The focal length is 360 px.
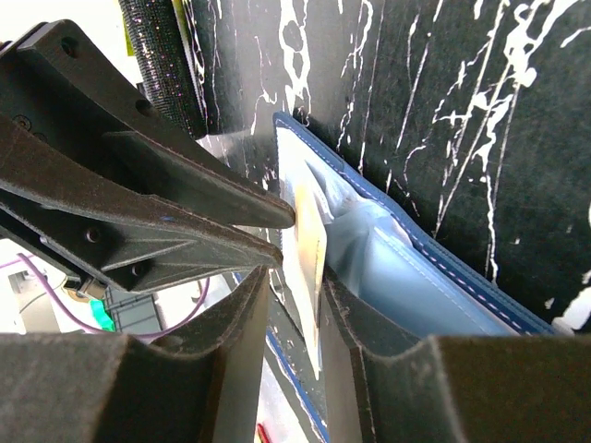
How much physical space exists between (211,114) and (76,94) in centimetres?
15.6

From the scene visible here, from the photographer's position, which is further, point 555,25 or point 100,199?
point 100,199

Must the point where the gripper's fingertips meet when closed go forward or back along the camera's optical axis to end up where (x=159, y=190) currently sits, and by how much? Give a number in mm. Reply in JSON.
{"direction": "forward", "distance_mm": 23}

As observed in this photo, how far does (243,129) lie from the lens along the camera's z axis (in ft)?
0.760

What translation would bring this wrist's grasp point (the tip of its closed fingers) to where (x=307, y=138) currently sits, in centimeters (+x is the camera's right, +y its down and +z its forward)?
(0.6, -5.5, 0.0)

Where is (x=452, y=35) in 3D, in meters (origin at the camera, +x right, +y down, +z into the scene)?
(0.036, -0.043, 0.082)

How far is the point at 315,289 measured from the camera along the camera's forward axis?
139 mm

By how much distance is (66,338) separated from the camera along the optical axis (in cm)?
3.4

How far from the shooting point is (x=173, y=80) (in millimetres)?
288

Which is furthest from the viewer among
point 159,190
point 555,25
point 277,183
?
point 277,183

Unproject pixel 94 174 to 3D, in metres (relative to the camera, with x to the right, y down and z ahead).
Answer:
(-0.074, -0.019, 0.132)

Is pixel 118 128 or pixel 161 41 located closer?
pixel 118 128

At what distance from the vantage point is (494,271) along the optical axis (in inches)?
3.56

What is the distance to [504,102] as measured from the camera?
2.97 inches

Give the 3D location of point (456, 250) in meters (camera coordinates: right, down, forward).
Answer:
(0.045, 0.007, 0.100)

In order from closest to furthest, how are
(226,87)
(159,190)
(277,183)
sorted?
(159,190) → (277,183) → (226,87)

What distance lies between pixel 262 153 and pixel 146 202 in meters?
0.090

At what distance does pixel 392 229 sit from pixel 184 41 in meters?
0.270

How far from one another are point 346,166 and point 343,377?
0.079 metres

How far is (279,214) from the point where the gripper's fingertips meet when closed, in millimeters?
29

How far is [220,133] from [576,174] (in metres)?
0.249

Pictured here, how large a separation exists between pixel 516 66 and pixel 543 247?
38mm

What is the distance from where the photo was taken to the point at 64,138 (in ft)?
0.470

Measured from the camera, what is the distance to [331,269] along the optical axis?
5.41 inches

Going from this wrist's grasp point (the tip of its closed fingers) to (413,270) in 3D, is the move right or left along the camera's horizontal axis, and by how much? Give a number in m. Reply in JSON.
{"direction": "right", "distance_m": 0.035}

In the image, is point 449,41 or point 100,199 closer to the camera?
point 449,41

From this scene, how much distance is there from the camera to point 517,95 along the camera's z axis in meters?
0.073
